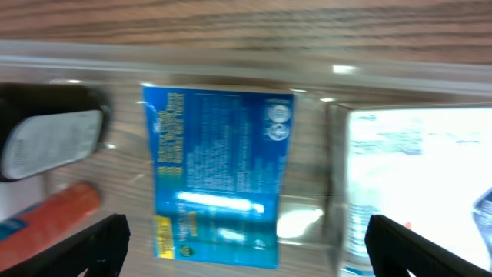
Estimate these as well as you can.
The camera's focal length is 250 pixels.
Own-frame vertical end effector shift toward the container seen at (327, 81)	Up
Own-frame vertical end effector shift toward the dark bottle seen at (54, 115)	Up
left or right from the gripper to the container seen at (327, 81)	Right
fingertip plane to the container seen at (327, 81)	9.1 cm
the dark bottle seen at (54, 115) approach-axis distance ahead of gripper	5.2 cm
